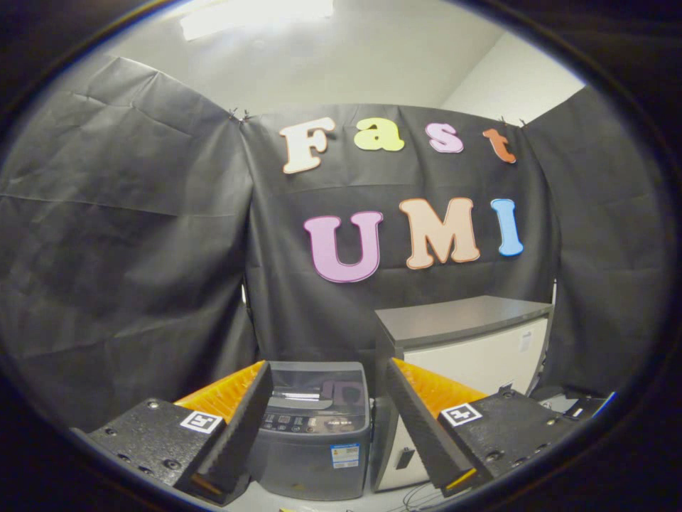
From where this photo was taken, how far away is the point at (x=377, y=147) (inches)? 17 inches
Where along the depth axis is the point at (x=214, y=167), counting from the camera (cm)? 37 centimetres
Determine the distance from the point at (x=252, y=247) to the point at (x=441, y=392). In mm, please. 390 millimetres
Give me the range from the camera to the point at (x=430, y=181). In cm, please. 41 centimetres
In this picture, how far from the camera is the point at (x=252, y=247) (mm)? 401 millimetres
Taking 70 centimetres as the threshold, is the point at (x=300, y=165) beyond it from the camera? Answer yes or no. No
